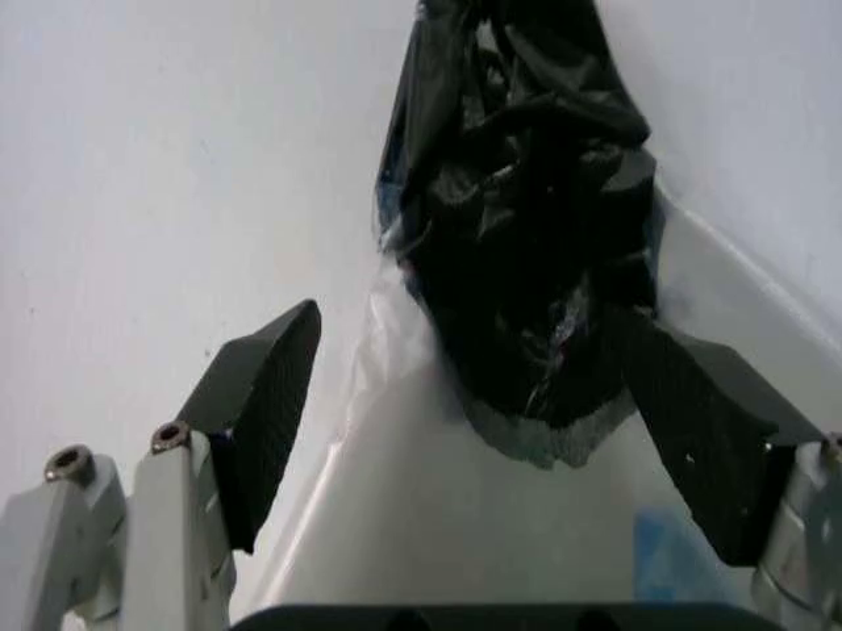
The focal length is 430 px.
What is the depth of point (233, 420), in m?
0.083
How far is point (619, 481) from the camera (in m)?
0.132
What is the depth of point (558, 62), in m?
0.113
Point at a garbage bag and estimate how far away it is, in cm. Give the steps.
Pixel: (516, 178)
Opposite edges: (382, 232), (645, 232)
Size in pixels = 645 - 382 = 263 px
Actual size ~ 7.4 cm
Depth = focal length * actual size / size in pixels = 430 * 7.4 / 263 = 12.1 cm
